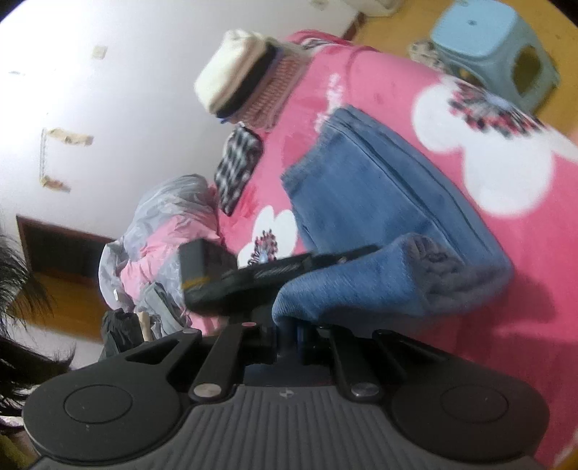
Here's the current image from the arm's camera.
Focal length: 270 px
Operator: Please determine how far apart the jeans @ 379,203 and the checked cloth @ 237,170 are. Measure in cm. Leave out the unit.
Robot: 53.5
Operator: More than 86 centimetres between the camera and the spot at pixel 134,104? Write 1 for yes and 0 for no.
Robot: 1
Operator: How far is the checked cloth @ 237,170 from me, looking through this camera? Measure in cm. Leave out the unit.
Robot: 73.2
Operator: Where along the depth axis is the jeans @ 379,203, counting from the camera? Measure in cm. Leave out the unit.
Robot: 28.6
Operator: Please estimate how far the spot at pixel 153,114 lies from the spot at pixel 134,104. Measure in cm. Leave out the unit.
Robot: 14.0
